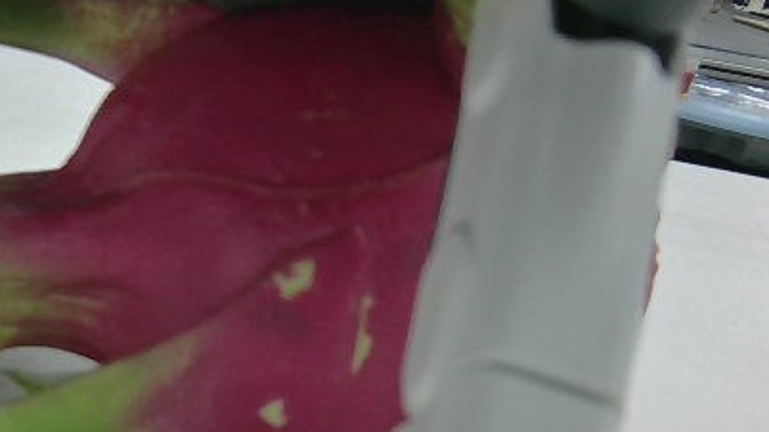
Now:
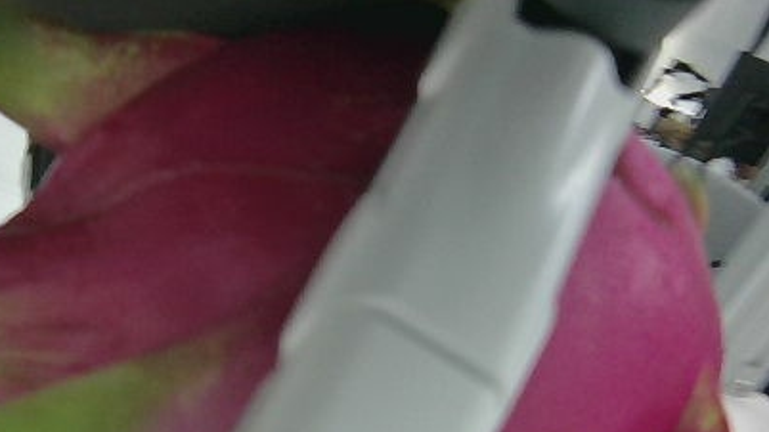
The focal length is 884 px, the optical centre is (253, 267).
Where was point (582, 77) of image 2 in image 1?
moved
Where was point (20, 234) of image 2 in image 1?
on the gripper
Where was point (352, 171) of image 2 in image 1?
moved
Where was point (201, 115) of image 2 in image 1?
moved
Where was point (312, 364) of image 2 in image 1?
moved
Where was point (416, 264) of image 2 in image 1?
moved
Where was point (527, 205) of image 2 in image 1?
moved
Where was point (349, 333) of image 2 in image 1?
moved
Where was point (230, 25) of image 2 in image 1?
moved
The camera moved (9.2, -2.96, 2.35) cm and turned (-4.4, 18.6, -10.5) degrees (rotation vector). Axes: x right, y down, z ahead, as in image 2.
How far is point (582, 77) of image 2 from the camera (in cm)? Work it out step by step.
Match in image 1: it moved, so can't triangulate
Depth ≈ 7.1 cm
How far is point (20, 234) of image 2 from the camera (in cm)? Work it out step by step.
Match in image 1: it moves with the camera, so can't triangulate
Depth ≈ 9.6 cm
